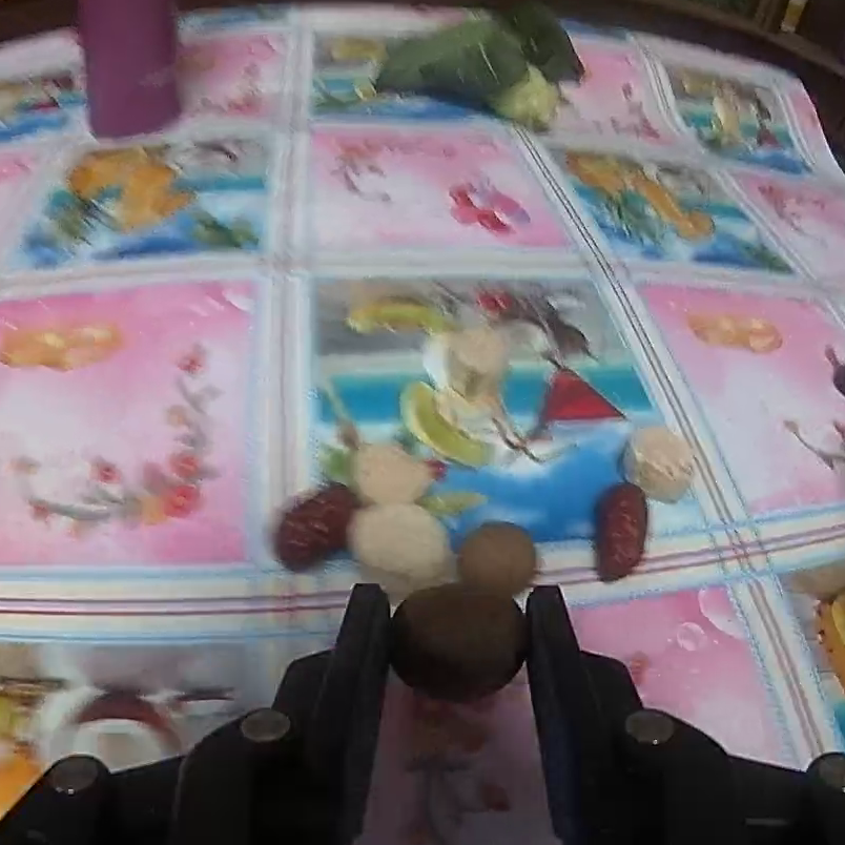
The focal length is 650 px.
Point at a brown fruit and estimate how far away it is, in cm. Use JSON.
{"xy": [623, 515], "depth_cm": 18.9}
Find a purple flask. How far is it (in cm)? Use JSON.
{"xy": [127, 69], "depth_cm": 29.5}
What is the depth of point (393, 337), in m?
0.241
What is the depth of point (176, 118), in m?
0.341
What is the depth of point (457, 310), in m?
0.256
